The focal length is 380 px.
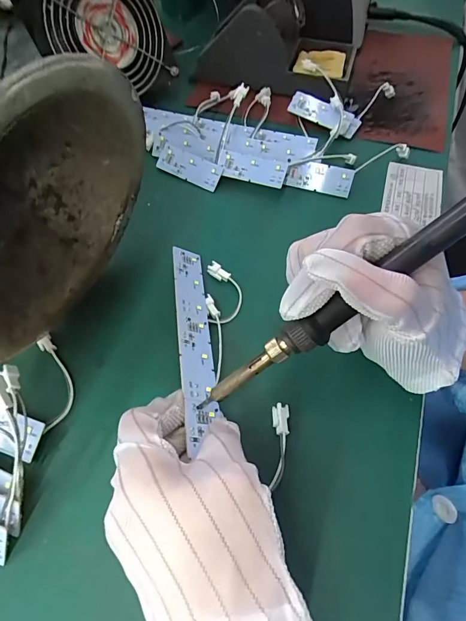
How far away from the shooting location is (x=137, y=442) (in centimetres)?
17.6

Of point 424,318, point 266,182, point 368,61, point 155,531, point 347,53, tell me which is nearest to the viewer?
point 155,531

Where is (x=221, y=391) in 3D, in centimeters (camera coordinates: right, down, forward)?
(-0.6, 4.6, 21.3)

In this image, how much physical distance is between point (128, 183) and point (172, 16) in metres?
0.425

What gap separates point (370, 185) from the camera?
34.7 centimetres

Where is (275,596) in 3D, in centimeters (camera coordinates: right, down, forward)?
(1.5, 10.3, 13.5)

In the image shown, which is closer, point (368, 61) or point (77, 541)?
point (77, 541)

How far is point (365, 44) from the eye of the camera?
48.1 cm

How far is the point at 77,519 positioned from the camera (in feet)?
0.725

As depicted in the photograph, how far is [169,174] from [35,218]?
0.143 metres

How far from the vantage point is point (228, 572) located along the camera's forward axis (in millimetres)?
137

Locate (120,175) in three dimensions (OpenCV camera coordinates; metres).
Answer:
(-0.080, -0.095, 0.266)

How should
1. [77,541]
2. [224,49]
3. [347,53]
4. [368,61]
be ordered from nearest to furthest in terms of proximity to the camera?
[77,541]
[224,49]
[347,53]
[368,61]

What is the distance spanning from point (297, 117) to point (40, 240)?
11.19 inches

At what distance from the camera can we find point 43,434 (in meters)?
0.241

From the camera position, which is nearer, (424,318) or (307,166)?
(424,318)

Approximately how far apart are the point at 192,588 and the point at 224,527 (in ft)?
0.073

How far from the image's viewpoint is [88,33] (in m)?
0.361

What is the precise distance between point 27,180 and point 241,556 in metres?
0.264

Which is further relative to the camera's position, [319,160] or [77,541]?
[319,160]

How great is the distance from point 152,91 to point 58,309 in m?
0.277

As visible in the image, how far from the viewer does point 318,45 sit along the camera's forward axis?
43.3 centimetres

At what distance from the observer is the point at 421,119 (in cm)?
40.6
